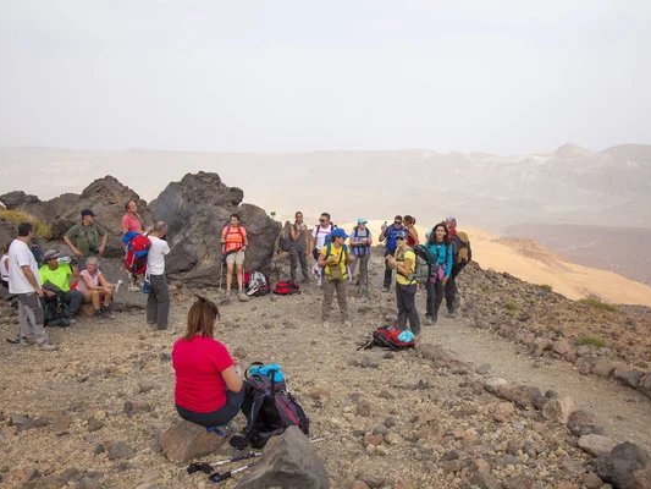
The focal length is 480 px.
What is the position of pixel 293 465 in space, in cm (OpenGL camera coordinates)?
(-24, -166, -361)

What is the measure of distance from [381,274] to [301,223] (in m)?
3.91

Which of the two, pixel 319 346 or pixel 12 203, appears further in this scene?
pixel 12 203

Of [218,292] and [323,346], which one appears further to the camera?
[218,292]

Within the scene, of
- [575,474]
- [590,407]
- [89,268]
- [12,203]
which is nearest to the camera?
[575,474]

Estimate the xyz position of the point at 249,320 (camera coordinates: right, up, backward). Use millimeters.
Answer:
(-1472, -1488, -9394)

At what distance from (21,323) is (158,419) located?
143 inches

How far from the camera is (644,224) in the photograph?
2773 inches

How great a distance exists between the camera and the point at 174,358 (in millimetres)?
4346

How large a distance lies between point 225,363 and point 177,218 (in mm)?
9984

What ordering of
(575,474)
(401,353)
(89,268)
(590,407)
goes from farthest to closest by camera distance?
(89,268) → (401,353) → (590,407) → (575,474)

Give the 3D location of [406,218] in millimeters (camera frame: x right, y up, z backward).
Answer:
(1752, 568, -10386)

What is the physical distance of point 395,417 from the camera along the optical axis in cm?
539

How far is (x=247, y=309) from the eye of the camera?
10204mm

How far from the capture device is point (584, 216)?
76836 mm

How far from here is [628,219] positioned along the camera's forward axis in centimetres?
7369

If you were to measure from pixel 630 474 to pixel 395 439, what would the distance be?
6.70 ft

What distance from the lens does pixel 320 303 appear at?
10.7 metres

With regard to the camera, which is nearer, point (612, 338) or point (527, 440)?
point (527, 440)

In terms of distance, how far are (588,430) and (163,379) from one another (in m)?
5.13

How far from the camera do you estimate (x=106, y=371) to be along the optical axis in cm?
664

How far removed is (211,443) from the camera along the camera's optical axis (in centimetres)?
455

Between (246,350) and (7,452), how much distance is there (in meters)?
3.49
